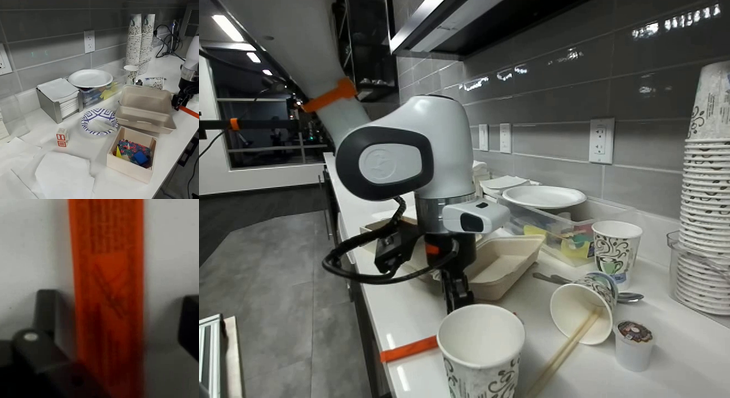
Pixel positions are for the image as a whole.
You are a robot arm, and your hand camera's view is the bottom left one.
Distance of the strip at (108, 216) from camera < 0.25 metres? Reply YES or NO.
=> YES
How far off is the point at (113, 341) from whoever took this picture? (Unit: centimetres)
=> about 17.0 centimetres
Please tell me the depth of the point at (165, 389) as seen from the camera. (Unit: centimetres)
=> about 18.2 centimetres
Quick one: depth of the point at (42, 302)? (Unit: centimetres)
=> about 14.8 centimetres
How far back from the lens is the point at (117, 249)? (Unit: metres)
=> about 0.152 metres
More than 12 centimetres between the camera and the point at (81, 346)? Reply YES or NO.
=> YES
